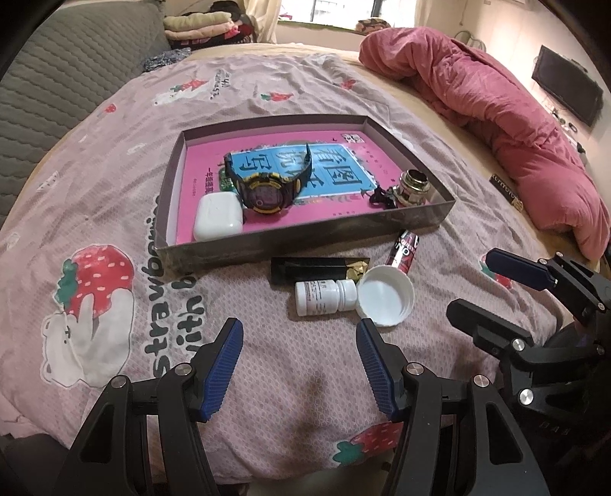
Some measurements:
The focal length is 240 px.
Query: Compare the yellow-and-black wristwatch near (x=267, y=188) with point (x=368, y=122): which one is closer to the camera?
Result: yellow-and-black wristwatch near (x=267, y=188)
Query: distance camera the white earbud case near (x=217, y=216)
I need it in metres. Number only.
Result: 0.192
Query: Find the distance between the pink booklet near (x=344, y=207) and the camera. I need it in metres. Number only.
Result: 0.238
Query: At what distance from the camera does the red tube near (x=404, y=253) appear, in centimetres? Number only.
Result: 21.5
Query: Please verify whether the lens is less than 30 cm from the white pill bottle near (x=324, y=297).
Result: yes
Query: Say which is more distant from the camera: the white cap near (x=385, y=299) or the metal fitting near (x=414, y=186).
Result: metal fitting
